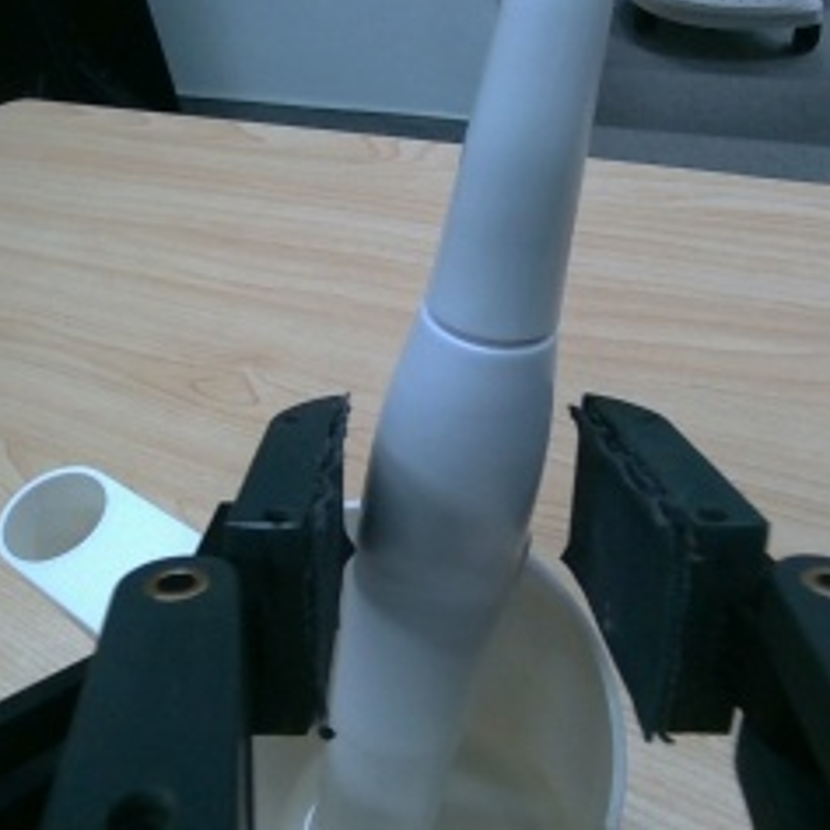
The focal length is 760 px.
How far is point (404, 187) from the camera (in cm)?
37.2
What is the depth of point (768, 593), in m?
0.069
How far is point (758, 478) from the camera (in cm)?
23.7
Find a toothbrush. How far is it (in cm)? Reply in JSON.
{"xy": [467, 404], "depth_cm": 8.4}
